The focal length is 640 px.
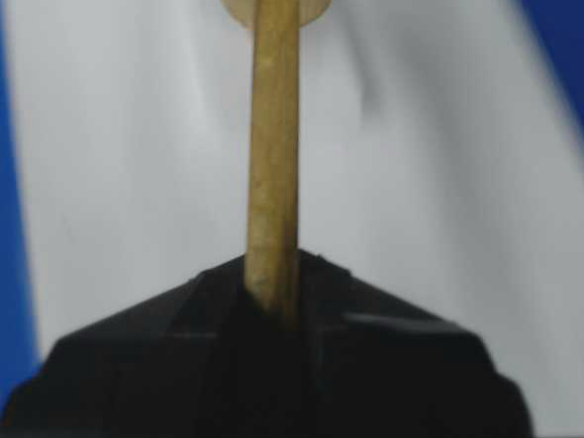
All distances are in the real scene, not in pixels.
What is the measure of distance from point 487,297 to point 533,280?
0.065 ft

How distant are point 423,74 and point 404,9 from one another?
0.124 feet

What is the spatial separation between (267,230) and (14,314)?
6.53 inches

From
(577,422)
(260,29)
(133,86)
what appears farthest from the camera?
(133,86)

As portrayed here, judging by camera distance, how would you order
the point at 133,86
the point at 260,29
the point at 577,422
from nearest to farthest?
the point at 260,29
the point at 577,422
the point at 133,86

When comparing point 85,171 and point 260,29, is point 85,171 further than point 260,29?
Yes

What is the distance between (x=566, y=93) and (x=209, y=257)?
18.0 centimetres

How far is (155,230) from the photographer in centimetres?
25.7

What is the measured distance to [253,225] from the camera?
129 mm

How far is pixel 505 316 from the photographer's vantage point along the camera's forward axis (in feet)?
0.829

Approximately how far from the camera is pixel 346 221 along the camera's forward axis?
0.263 metres

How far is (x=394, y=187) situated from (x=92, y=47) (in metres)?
0.149

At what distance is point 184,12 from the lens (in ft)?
0.987

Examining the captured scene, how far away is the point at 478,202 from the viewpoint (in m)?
0.269

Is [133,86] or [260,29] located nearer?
[260,29]

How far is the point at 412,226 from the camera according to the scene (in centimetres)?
26.4

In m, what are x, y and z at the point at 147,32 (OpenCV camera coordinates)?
(-0.066, -0.086, 0.296)

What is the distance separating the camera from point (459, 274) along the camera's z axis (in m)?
0.258

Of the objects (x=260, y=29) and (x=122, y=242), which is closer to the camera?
(x=260, y=29)

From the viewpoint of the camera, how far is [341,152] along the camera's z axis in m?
0.276

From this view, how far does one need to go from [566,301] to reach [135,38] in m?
0.217

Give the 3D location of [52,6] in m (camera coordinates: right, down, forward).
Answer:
(-0.112, -0.099, 0.300)

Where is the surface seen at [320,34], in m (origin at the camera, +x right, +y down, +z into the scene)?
(0.012, -0.079, 0.278)
